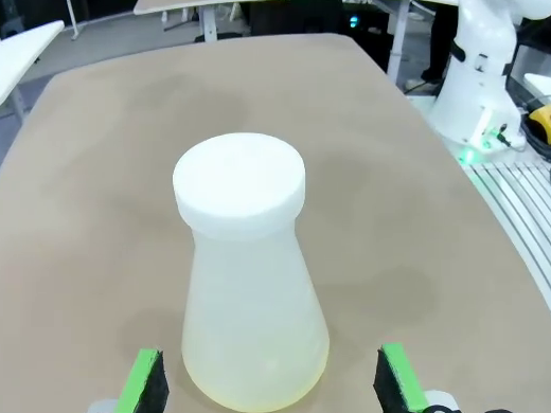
1. Trimming the image upward from its lower edge, which of the frosted whitish conical flask or the white cap at x=237, y=181 is the first to be trimmed off?
the frosted whitish conical flask
2. Treating the image as a 2D array with row 0 at the bottom, is the white cap at x=237, y=181 in a higher-numbered row than the frosted whitish conical flask?
yes
